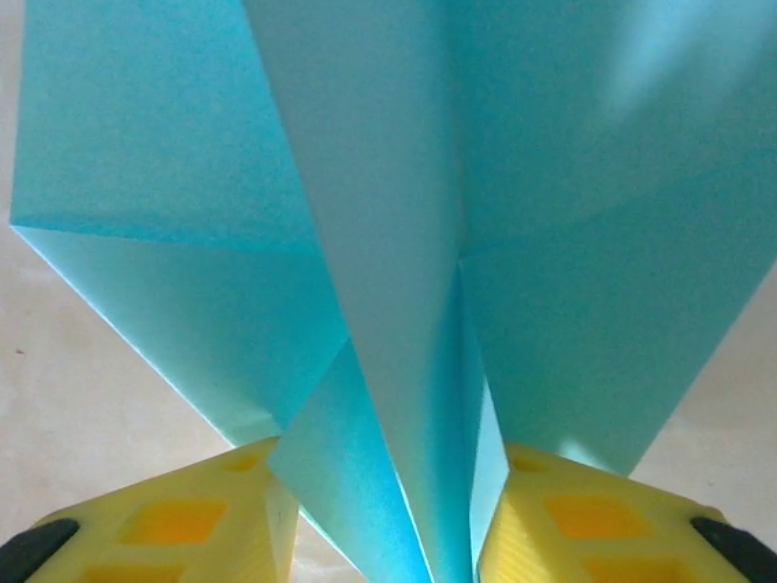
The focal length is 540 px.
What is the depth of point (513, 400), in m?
0.098
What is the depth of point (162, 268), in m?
0.102
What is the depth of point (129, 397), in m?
0.115
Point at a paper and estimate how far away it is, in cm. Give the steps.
Position in the image: (453, 189)
Opposite edges: (43, 254), (774, 254)
Apparent size = 774 - 43 = 731 px
Actual size ≈ 13.3 cm
Distance = focal length × actual size / apparent size = 540 × 13.3 / 731 = 9.8 cm
